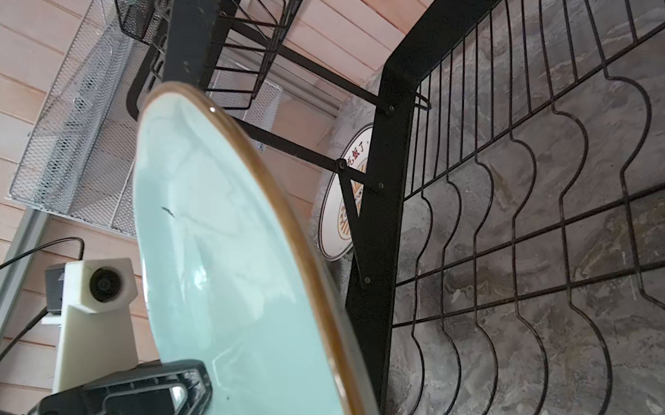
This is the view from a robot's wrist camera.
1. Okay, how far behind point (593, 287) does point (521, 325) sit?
36 millimetres
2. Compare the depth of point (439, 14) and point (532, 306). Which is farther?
Point (439, 14)
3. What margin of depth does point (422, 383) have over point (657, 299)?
131 millimetres
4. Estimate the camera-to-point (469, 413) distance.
251 millimetres
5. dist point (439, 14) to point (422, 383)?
331 millimetres
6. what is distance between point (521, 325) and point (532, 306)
15 millimetres
